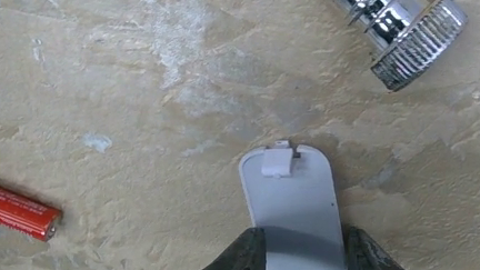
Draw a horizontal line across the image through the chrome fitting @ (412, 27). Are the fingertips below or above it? below
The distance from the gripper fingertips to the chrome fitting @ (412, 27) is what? 75 mm
